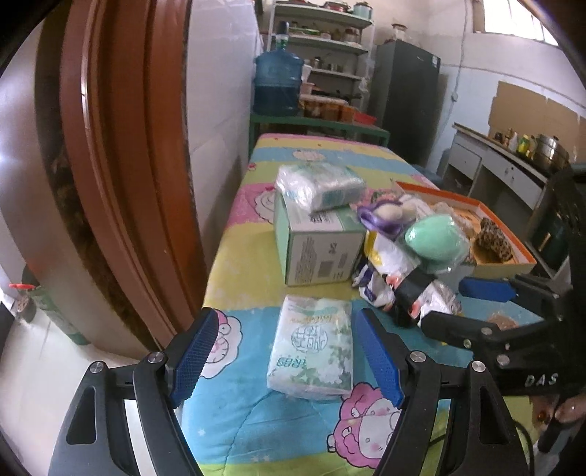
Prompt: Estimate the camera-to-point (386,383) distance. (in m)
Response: 0.072

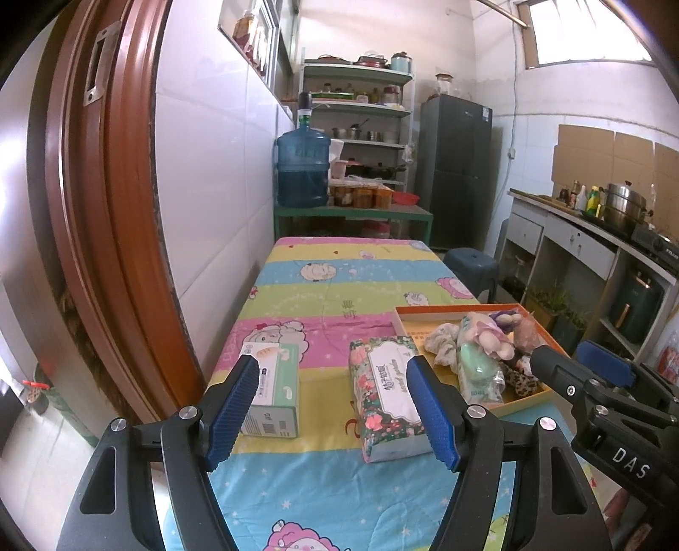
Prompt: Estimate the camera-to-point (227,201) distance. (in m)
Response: 0.553

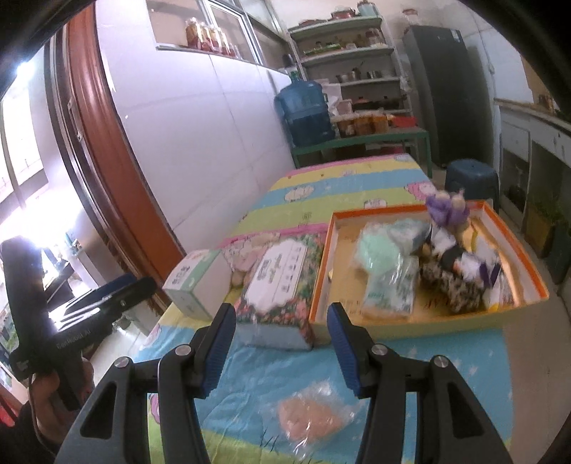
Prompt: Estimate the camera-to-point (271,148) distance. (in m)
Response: 0.968

